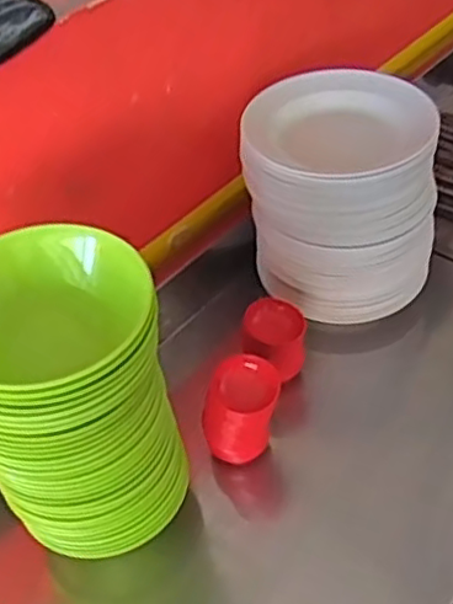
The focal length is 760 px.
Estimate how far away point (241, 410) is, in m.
0.78
